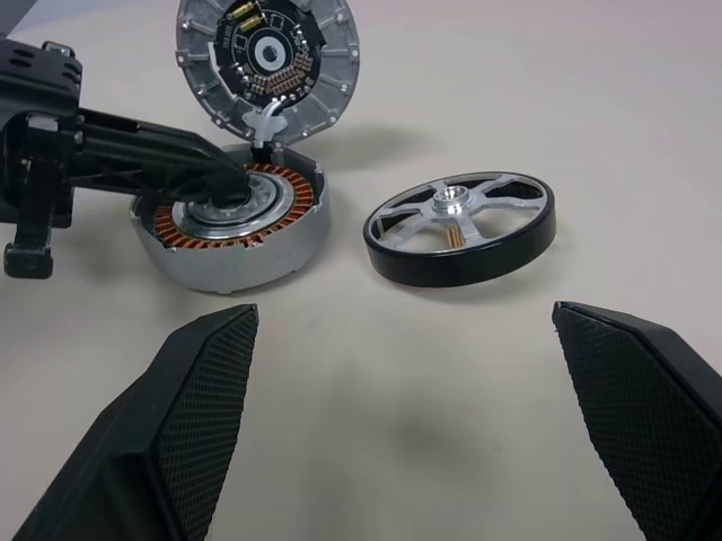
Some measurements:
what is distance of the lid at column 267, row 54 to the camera ~21.8 cm.
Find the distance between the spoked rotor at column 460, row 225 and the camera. ~17.7 cm.
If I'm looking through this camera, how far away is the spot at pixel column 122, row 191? ~19.0 cm.
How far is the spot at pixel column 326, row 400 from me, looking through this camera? ~14.9 cm.
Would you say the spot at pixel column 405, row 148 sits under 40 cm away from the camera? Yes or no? Yes.
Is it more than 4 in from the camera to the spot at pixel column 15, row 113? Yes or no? Yes.
